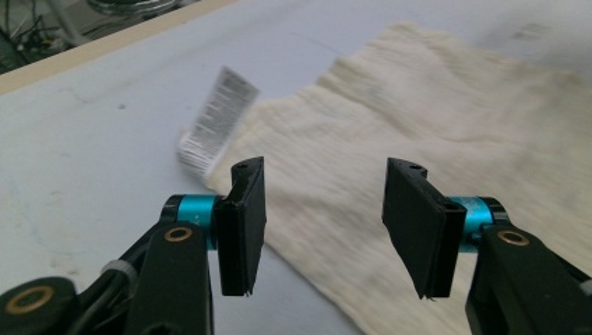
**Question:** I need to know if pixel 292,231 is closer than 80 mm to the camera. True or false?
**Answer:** False.

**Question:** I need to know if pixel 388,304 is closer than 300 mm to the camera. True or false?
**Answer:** True.

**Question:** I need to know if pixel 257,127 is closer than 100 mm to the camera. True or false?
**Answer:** False.

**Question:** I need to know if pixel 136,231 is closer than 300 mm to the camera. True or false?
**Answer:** True.

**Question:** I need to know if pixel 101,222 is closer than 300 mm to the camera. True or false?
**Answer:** True.

